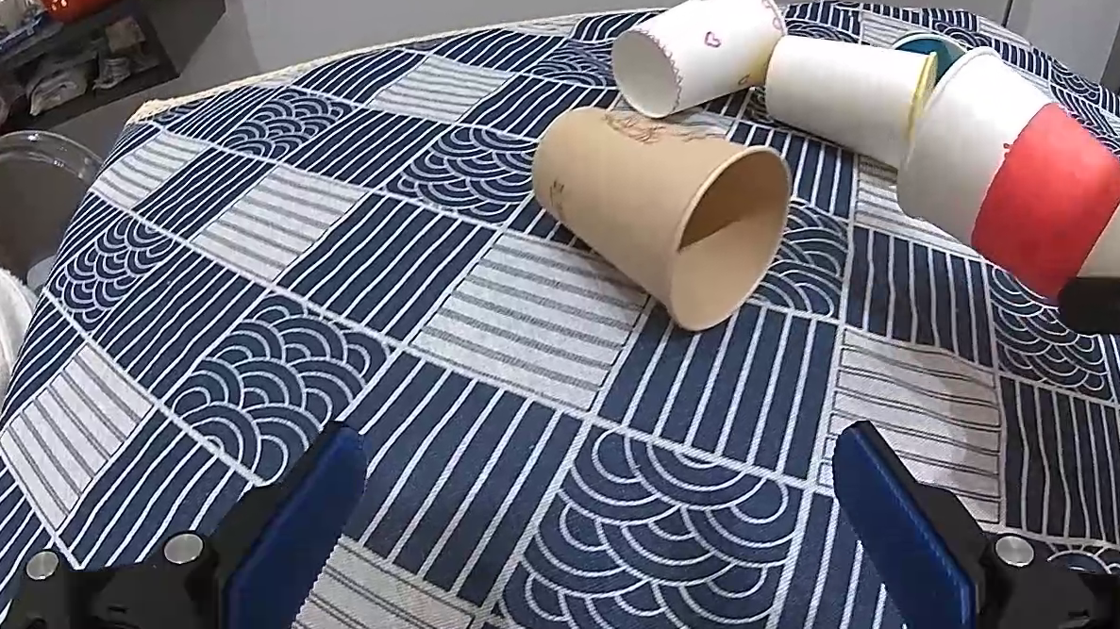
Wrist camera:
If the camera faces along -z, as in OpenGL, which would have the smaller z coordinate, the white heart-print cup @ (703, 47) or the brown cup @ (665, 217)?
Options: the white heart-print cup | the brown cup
the white heart-print cup
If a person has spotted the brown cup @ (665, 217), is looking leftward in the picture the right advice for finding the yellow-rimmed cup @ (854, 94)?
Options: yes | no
no
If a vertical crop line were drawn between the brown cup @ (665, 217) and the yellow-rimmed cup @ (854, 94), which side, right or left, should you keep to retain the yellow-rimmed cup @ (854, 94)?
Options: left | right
right
